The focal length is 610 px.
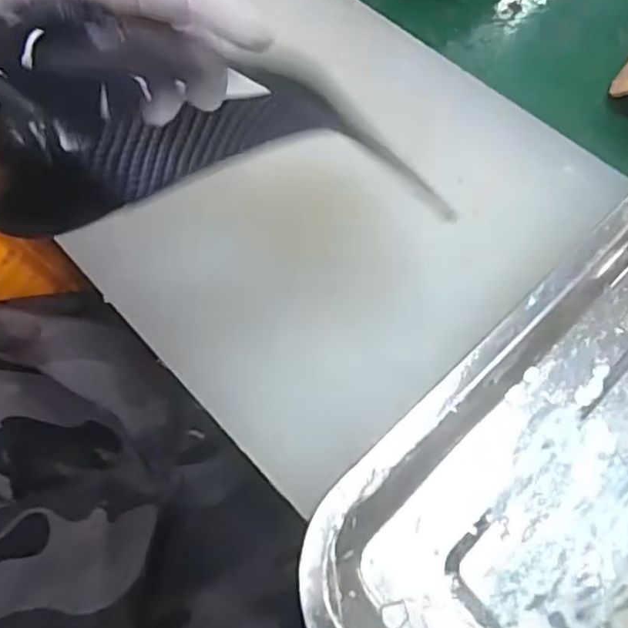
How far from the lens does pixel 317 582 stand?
0.869ft

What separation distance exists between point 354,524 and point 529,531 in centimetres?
7.5

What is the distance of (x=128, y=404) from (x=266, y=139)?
0.222 meters

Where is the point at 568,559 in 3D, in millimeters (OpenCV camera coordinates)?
(108, 97, 270)

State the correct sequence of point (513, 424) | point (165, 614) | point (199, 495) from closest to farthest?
point (513, 424)
point (165, 614)
point (199, 495)

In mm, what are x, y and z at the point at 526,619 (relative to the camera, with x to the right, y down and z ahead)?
(88, 117, 267)

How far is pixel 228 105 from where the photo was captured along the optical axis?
29.8 cm

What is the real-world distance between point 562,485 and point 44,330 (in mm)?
338

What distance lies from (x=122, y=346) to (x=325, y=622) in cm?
25.6

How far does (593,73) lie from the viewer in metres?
0.394

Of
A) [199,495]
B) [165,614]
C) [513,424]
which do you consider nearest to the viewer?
[513,424]

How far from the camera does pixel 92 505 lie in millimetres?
364

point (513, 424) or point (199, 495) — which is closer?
point (513, 424)

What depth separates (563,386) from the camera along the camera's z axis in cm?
29.3

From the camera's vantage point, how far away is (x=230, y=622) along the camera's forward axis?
1.310 ft

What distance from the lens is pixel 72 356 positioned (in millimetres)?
446

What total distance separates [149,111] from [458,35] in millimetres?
274

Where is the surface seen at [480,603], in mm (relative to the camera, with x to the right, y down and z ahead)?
(71, 112, 273)

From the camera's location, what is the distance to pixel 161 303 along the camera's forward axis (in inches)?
12.99

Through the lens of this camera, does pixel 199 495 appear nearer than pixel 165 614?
No

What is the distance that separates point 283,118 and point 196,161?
0.171ft

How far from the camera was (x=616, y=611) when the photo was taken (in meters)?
0.263
